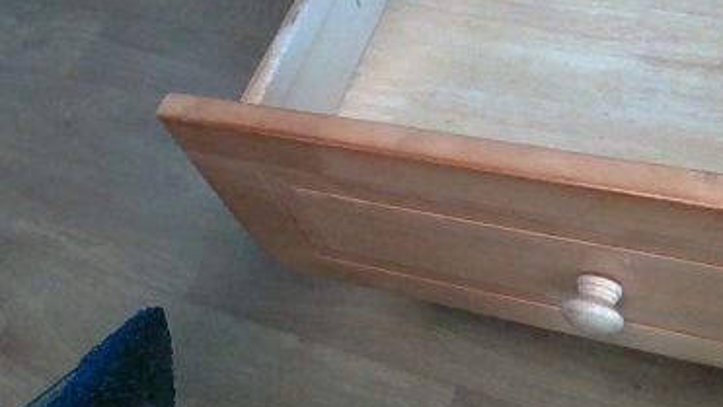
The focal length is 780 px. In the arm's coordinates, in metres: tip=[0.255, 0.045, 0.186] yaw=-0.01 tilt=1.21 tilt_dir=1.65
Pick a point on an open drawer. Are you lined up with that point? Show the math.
Open drawer: pixel (601, 195)
Going straight down, the gripper lands: below the picture
Offset right in the picture ≈ 0.030 m
Offset up in the picture ≈ 0.111 m
Picture right, in the arm's axes = (cos(yaw), sin(yaw)) = (cos(-0.01), sin(-0.01)) = (1.000, -0.010)
Picture up, in the arm's axes = (-sin(yaw), cos(yaw)) = (0.010, 1.000)
Move = offset right * picture right + offset up * picture up = 0.030 * (1.000, -0.010) + 0.111 * (0.010, 1.000) = (0.031, 0.111) m
New position = tip + move = (0.255, 0.045) + (0.031, 0.111) = (0.286, 0.156) m
Length of the move = sqrt(0.031^2 + 0.111^2) = 0.115 m
Lined up (within 0.02 m)? 0.115 >= 0.02, so no
